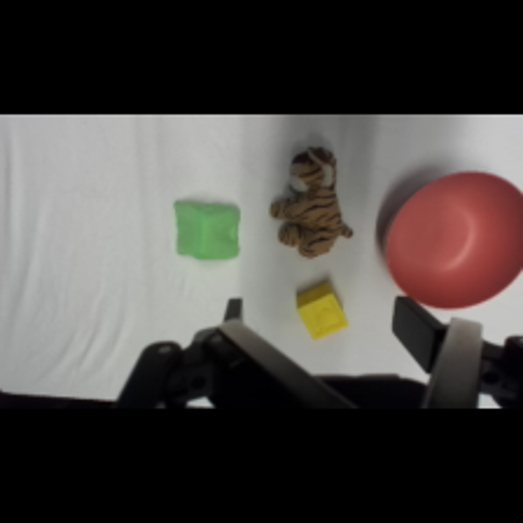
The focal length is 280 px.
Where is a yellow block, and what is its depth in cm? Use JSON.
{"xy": [321, 311], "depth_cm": 39.6}
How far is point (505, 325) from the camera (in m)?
0.431
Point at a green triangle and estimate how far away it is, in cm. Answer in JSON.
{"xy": [206, 229], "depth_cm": 38.4}
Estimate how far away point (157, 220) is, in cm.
43.3
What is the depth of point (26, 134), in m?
0.414
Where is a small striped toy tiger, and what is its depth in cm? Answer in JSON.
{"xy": [311, 208], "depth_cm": 35.1}
